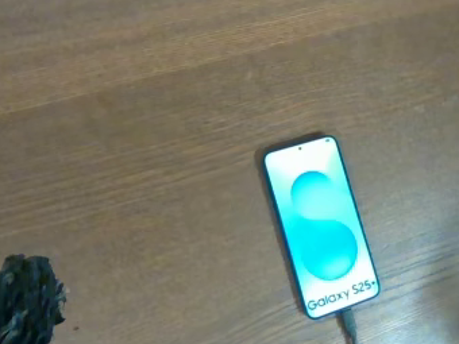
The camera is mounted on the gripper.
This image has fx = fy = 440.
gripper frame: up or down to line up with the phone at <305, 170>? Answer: down
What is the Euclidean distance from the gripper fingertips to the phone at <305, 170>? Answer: 322 millimetres
